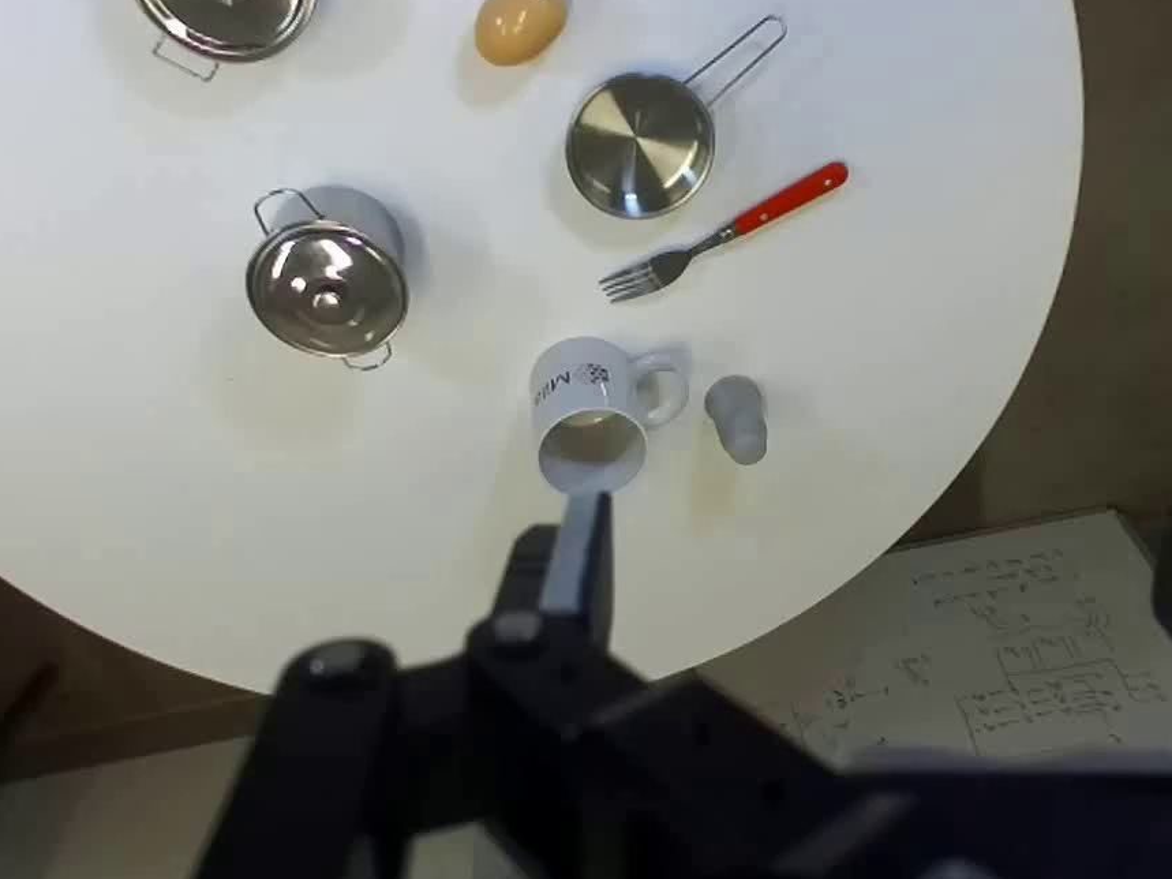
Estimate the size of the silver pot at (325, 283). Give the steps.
Real size: about 11.2 cm
Edges: (318, 356), (340, 188)
Size in pixels = sqrt((340 - 318)^2 + (356 - 188)^2) = 169 px
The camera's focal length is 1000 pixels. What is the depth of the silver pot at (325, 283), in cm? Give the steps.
Distance = focal length * real size / size in pixels = 1000 * 11.2 / 169 = 66.3 cm
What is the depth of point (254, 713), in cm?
179.8
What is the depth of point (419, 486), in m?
0.791
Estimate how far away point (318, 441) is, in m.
0.755
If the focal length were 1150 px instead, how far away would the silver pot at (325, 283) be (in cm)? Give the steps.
Distance = focal length * real size / size in pixels = 1150 * 11.2 / 169 = 76.2 cm
